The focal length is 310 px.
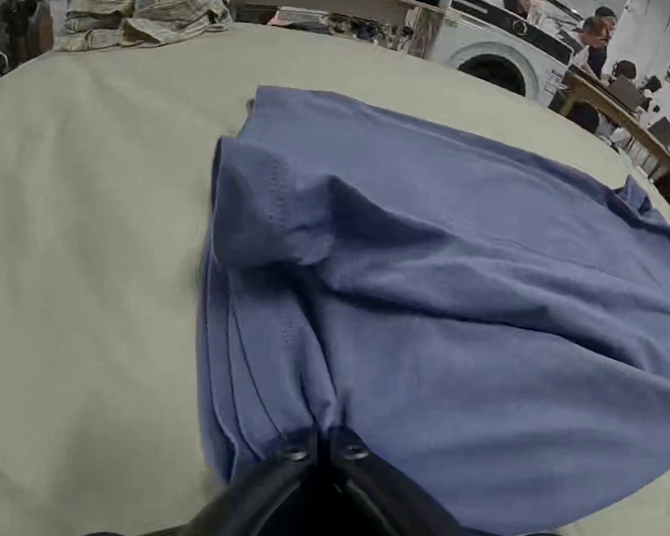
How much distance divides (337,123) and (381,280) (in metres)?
0.14

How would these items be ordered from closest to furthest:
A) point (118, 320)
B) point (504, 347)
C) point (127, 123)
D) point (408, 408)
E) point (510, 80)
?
point (118, 320)
point (408, 408)
point (504, 347)
point (127, 123)
point (510, 80)

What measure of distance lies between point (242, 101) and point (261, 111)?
4.3 centimetres

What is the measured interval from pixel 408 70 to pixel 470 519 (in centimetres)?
64.0

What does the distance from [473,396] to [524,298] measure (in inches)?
2.80

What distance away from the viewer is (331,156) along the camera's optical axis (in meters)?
0.20

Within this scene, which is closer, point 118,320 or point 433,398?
point 118,320

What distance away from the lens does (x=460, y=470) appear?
0.12m

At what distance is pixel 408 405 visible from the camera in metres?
0.13

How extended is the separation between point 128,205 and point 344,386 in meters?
0.14

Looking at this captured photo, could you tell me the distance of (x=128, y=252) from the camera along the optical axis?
12.4cm

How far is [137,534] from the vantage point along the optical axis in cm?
6.0

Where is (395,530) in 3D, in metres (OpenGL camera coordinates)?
(0.019, -0.074, -0.068)

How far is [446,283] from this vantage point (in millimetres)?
166

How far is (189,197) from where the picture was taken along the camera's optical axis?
154 mm

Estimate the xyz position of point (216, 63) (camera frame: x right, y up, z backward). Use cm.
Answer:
(-14.3, 26.0, -32.5)

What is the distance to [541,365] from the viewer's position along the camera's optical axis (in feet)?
0.49

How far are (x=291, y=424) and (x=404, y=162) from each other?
18.2cm

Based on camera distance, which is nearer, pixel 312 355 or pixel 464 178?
pixel 312 355

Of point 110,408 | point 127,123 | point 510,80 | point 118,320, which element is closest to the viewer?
point 110,408

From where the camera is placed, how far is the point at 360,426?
0.12 metres

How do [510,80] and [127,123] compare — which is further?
[510,80]

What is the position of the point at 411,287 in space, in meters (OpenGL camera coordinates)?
(0.040, -0.010, -0.161)
